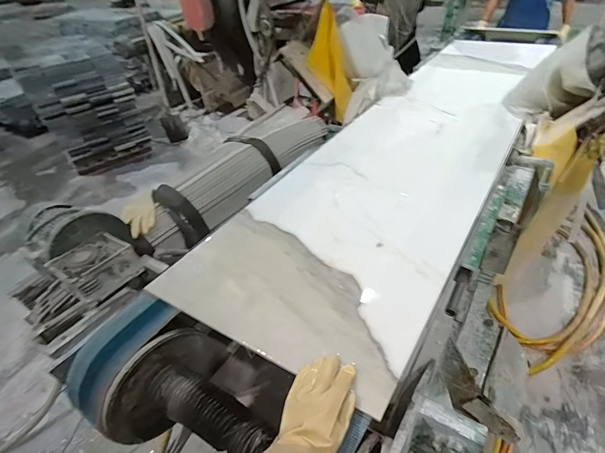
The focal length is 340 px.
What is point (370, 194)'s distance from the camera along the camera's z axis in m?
0.98

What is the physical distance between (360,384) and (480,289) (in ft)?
2.42

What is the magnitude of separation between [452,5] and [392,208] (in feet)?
6.89

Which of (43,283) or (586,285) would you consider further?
(586,285)

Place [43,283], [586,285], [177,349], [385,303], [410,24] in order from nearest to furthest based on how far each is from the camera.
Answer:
[385,303] < [177,349] < [43,283] < [586,285] < [410,24]

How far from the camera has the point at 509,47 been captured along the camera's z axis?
81.74 inches

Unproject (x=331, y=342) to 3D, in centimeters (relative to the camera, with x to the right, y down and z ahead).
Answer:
(6.0, 23.0, 65.0)

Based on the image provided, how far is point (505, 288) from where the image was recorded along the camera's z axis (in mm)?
1502

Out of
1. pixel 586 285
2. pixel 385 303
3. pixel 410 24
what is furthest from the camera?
pixel 410 24

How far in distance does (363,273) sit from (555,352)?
109.6 cm

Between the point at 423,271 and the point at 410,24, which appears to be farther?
the point at 410,24

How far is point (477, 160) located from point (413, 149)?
0.21 meters

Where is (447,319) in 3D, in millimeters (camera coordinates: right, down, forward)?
(368, 236, 806)

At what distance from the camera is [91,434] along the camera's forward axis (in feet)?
4.26

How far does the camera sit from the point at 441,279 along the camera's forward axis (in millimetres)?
733

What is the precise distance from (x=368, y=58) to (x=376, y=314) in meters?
1.30

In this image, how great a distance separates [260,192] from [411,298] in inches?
23.42

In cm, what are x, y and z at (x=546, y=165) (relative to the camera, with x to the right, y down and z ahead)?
(82.5, -20.5, 108.1)

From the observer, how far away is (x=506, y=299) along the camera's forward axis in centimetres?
147.0

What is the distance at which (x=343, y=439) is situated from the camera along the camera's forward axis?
506mm

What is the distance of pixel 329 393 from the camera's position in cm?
54.0

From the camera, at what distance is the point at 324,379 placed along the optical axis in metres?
0.56

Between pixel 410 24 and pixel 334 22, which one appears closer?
pixel 334 22
